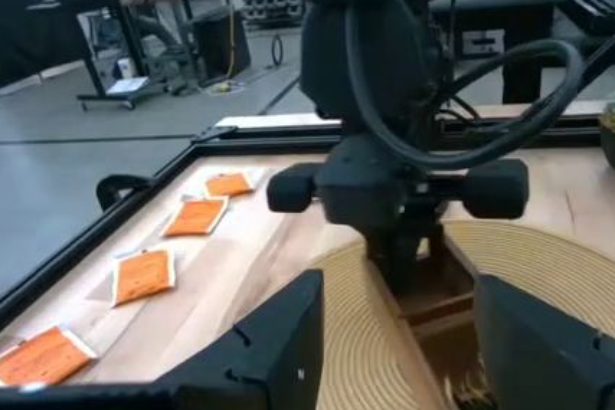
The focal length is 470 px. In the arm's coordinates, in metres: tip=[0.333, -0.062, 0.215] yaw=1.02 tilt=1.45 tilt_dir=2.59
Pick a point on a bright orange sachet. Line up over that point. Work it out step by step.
Bright orange sachet: pixel (146, 276)
Spot straight below the gripper: below the image
Gap right in the image: about -0.245 m
Gap up in the image: about 0.311 m
Image right, in the arm's axes = (cos(yaw), sin(yaw)) = (cos(1.02), sin(1.02)) = (0.523, 0.852)
Image up, in the arm's axes = (-sin(yaw), cos(yaw)) = (-0.852, 0.523)
Move = gap right * image right + gap up * image up = -0.245 * (0.523, 0.852) + 0.311 * (-0.852, 0.523) = (-0.393, -0.046) m
New position = tip + move = (0.333, -0.062) + (-0.393, -0.046) = (-0.060, -0.108) m
Distance to move = sqrt((-0.393)^2 + (-0.046)^2) = 0.396 m
Lined up to begin with (within 0.02 m)? 0.396 >= 0.02, so no
